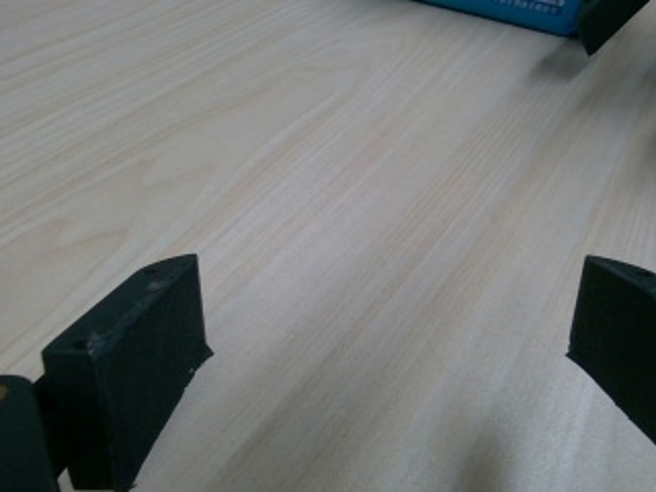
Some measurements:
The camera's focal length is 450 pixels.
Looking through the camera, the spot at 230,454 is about eleven centimetres away.
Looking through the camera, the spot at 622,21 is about twenty centimetres away.
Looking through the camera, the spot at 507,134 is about nineteen centimetres away.
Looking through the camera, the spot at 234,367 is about thirteen centimetres away.
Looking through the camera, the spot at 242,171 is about eighteen centimetres away.
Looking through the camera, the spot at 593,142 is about nineteen centimetres away.
